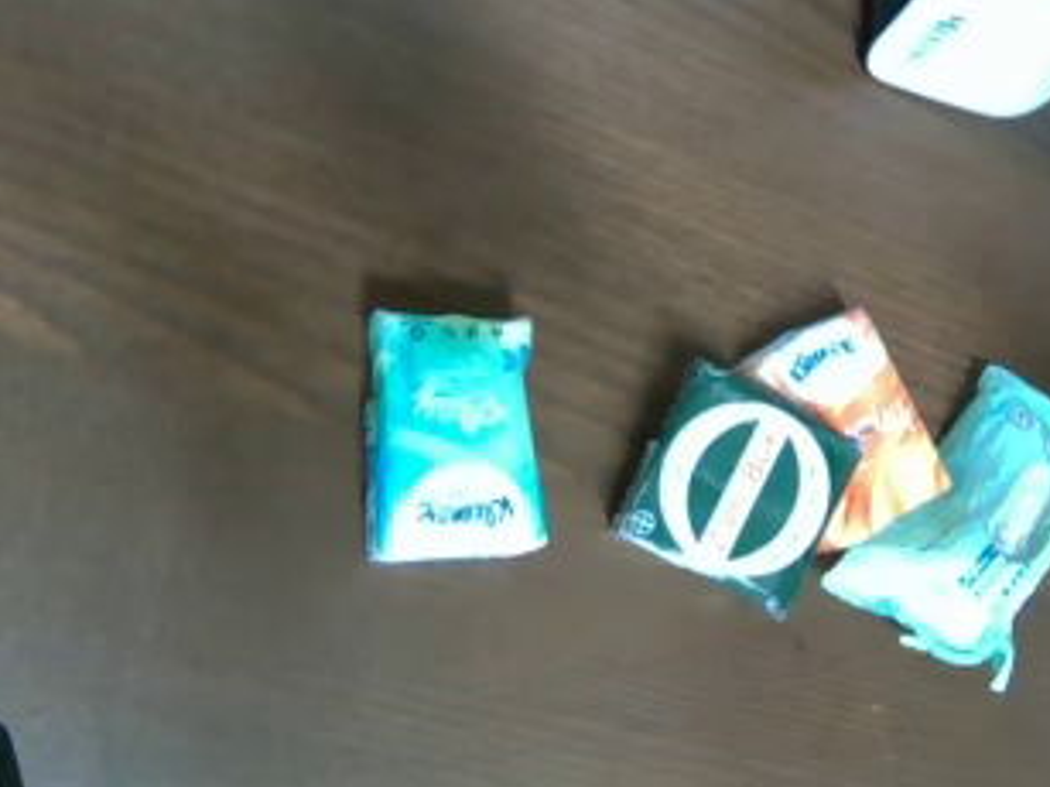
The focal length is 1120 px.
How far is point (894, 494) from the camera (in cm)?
38.5
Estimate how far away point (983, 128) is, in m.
0.481
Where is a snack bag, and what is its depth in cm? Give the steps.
Position in the image: (829, 367)
Opposite edges: (805, 330), (888, 521)
Span in the image = sqrt((888 - 805)**2 + (521 - 330)**2) = 208 px
Physical span ~ 7.2 cm
Distance from the camera = focal length * physical span / span in the image = 1120 * 7.2 / 208 = 38.8 cm
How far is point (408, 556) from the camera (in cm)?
32.8
